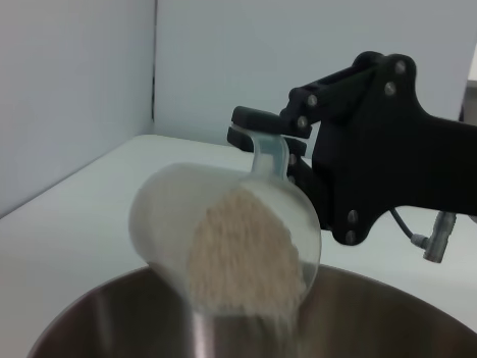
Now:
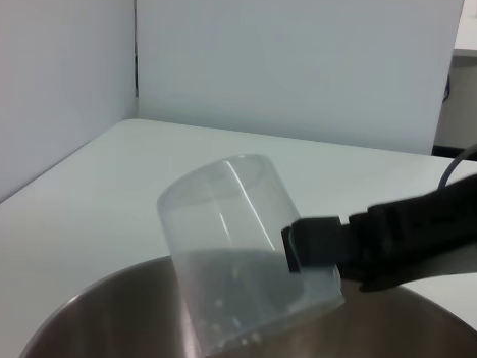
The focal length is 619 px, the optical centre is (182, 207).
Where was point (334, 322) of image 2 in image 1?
[344, 332]
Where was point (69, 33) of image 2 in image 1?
[90, 46]
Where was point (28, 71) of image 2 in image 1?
[47, 82]
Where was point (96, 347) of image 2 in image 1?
[106, 345]
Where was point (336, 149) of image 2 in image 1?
hidden
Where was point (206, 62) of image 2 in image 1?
[222, 81]
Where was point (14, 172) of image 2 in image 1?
[30, 180]
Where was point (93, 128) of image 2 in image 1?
[108, 141]
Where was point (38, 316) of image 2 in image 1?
[48, 319]
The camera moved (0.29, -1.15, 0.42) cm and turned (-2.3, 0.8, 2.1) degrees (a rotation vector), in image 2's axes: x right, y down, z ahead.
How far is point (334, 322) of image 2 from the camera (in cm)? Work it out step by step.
Match in image 1: (344, 332)
Lens distortion: small
Without the rotation = (344, 332) rotated by (2.3, -0.8, -2.1) degrees = (338, 300)
Shift in y = 300 − 322 = -22 px
Pixels from centre = 300 − 207 = 93 px
Depth = (focal length × move down − pixels from centre × move ahead) ÷ shift = (619 × (-1.15) − 93 × 0.42) ÷ (-22) = (-711.85 − 39.06) ÷ (-22) = -750.91 ÷ (-22) = 34.1 cm
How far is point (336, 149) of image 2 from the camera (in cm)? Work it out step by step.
Match in image 1: hidden, so can't triangulate
Estimated depth ≈ 75.9 cm
